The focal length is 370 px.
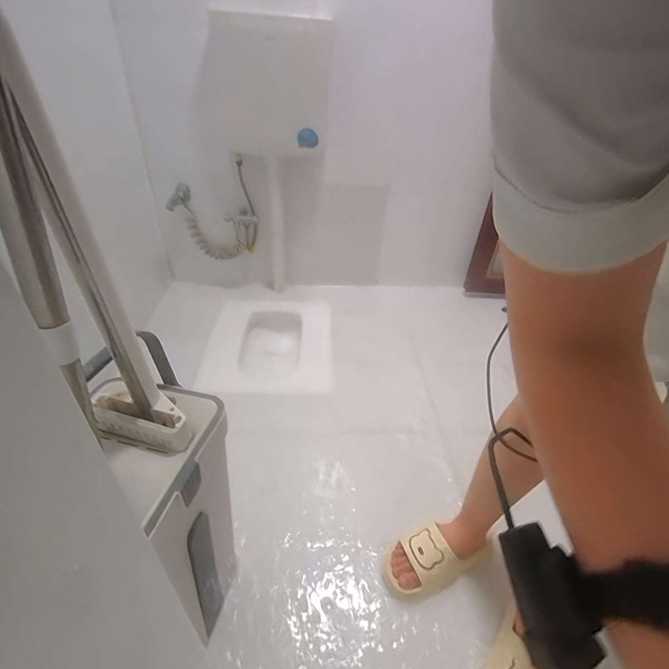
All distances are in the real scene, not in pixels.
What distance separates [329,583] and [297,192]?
1.270 meters

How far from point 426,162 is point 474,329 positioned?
0.699 m

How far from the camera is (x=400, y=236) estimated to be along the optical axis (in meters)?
1.578

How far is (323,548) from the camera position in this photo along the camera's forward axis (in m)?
0.757

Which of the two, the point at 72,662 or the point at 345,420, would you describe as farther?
the point at 345,420

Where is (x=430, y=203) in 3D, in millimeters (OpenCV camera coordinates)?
(404, -552, 1569)

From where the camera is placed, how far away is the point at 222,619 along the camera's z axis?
0.650 meters

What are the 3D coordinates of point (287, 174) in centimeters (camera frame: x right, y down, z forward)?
(-17.7, -60.1, 140.0)

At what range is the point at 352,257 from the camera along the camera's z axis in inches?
61.83

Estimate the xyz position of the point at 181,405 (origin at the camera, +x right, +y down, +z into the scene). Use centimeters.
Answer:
(-19.7, 9.1, 48.0)

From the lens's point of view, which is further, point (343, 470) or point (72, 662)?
point (343, 470)

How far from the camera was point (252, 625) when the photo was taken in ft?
2.121

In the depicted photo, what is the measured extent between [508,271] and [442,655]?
692 millimetres

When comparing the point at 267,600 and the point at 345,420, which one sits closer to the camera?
the point at 267,600

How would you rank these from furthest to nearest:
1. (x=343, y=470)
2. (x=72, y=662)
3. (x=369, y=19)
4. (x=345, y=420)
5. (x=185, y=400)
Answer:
1. (x=369, y=19)
2. (x=345, y=420)
3. (x=343, y=470)
4. (x=72, y=662)
5. (x=185, y=400)

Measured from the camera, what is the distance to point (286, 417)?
39.86 inches

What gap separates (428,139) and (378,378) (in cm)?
96.3

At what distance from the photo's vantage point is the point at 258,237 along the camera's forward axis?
1.429 m

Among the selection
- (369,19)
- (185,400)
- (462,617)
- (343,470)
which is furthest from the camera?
(369,19)

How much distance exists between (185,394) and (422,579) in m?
0.547

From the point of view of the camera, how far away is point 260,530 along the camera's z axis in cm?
77.6

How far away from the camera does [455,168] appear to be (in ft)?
5.020

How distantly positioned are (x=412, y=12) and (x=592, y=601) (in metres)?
1.650
